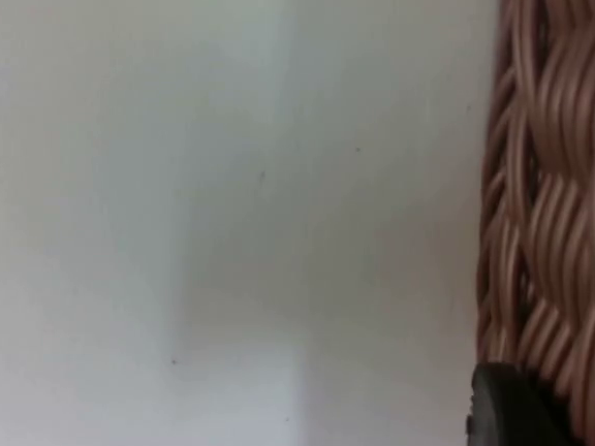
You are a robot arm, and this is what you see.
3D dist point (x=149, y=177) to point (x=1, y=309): 0.037 metres.
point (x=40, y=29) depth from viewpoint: 0.112 metres.
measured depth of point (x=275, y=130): 0.128 metres.
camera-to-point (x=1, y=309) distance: 0.120 metres.
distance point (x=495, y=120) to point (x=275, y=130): 0.050 metres.
